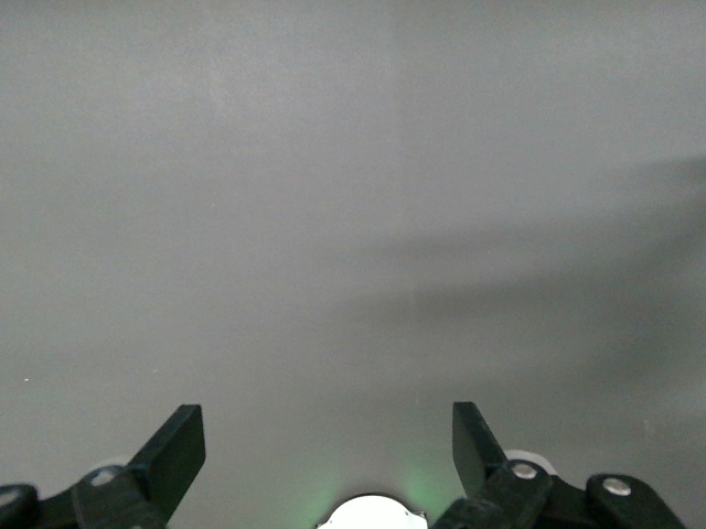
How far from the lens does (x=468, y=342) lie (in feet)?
1.999

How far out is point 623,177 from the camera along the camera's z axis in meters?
0.547

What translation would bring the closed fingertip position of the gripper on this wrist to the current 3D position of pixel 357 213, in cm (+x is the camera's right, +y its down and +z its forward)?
(1.2, -13.5, 38.9)

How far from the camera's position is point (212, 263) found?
1.868 feet

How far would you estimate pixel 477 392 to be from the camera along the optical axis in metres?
0.634

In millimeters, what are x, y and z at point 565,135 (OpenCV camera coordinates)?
(261, -168, 530)

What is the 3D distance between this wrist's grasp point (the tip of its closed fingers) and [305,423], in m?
0.513

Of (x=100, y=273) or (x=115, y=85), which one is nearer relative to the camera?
(x=115, y=85)

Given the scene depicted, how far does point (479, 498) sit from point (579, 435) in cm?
68.6

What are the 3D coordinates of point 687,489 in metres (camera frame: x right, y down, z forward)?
(0.543, 0.362, 0.697)

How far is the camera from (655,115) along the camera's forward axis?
20.69 inches

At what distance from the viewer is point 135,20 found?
1.589 ft

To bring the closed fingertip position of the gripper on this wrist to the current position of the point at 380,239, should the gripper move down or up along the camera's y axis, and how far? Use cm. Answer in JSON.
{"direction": "up", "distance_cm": 10.1}

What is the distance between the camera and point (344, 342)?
0.606 metres

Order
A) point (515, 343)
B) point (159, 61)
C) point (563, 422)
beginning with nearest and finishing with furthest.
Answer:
point (159, 61)
point (515, 343)
point (563, 422)

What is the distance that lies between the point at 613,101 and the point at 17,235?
777mm

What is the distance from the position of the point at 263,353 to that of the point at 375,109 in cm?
36.2

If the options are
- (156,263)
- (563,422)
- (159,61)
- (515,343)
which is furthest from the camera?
(563,422)

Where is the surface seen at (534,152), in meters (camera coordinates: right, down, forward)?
(0.224, -0.147, 0.535)

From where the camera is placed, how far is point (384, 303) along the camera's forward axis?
1.935 feet

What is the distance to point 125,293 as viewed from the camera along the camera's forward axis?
1.901 feet

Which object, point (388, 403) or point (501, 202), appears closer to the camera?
point (501, 202)

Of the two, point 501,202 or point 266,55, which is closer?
point 266,55

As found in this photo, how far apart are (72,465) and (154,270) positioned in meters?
0.358

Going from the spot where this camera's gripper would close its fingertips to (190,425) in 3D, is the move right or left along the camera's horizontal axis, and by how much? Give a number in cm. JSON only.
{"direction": "left", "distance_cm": 4.4}

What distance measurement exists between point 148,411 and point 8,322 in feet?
0.741

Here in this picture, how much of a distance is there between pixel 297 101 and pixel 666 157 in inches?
18.58
